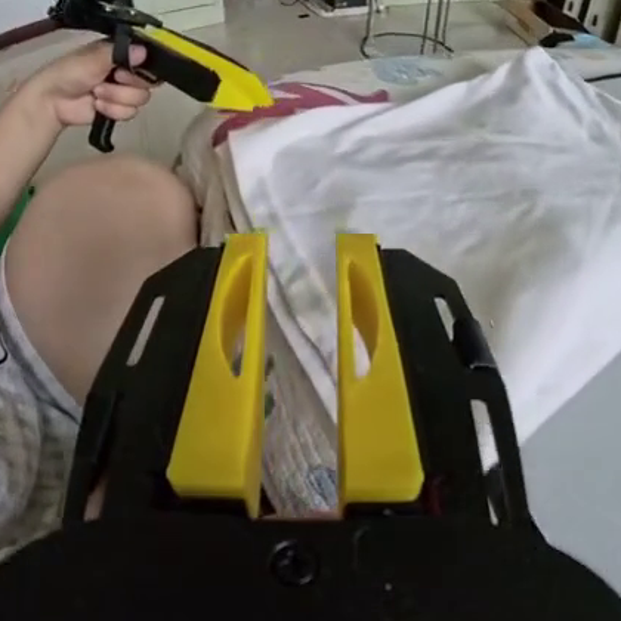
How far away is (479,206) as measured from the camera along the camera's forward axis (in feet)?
0.866

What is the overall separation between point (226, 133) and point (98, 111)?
0.106 metres

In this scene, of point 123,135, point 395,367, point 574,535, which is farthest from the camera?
point 123,135

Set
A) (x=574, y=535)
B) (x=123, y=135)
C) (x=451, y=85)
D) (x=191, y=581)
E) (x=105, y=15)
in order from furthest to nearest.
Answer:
(x=123, y=135), (x=451, y=85), (x=105, y=15), (x=574, y=535), (x=191, y=581)

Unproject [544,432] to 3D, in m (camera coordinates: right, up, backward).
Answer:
(0.111, -0.061, -0.180)

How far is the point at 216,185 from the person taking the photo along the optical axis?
0.303m

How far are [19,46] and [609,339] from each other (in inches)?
104.29

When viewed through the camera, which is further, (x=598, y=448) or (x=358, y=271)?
(x=598, y=448)

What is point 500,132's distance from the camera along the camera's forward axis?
0.311m

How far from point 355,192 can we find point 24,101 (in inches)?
10.79

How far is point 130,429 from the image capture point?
0.070 m

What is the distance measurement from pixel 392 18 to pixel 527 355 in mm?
2002

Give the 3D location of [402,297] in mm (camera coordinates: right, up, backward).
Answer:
(21, 3, -94)

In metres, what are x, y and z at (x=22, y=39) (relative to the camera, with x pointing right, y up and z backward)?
(-1.602, 1.423, -1.632)

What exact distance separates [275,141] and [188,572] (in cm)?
30.0

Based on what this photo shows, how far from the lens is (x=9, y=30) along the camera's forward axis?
5.098 ft

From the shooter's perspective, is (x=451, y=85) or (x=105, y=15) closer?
(x=105, y=15)

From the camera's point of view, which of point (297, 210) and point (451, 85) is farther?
point (451, 85)

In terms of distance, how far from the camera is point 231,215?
0.284 m

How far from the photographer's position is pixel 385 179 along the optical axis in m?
0.280

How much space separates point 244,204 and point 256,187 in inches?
0.66

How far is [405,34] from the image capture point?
1.524 m

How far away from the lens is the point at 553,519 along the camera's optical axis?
16.0cm
